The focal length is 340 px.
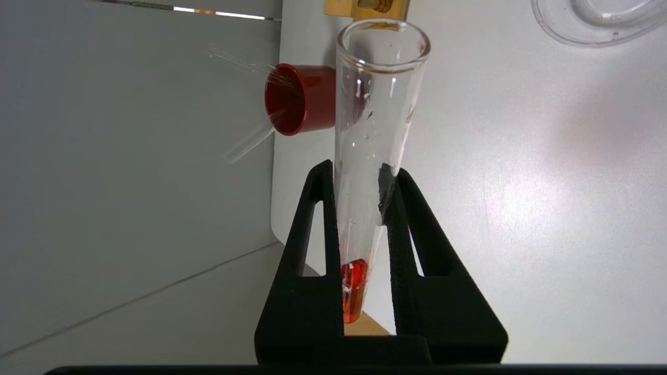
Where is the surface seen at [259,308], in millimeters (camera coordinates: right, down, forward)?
(-157, 273, 743)

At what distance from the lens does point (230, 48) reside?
47.1 cm

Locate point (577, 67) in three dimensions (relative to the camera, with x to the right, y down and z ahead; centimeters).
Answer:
(19.2, -9.2, 25.9)

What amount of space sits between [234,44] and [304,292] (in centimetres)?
47.1

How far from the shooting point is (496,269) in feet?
1.13

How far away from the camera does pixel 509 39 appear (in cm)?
28.8

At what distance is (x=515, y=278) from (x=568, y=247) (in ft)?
0.20

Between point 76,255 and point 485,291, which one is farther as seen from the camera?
point 76,255

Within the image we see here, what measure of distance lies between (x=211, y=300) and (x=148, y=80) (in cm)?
41.5

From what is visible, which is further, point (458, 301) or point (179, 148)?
point (179, 148)

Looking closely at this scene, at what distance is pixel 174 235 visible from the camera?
53.0cm

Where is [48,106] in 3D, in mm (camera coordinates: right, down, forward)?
(-306, -85, 362)

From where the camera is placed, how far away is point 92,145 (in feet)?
1.33

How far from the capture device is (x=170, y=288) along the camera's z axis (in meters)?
0.56

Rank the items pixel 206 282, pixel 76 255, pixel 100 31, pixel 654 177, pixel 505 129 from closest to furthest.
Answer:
pixel 654 177 → pixel 505 129 → pixel 100 31 → pixel 76 255 → pixel 206 282

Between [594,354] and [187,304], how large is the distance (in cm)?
58.2

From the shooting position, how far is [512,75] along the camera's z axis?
29.3 centimetres

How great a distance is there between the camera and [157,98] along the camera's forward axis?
433 mm

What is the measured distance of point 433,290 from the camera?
0.08 m

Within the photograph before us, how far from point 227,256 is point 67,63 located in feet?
1.27

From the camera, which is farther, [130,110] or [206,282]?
[206,282]

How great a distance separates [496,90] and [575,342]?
0.24m

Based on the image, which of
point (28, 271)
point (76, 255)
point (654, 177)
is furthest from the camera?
point (76, 255)
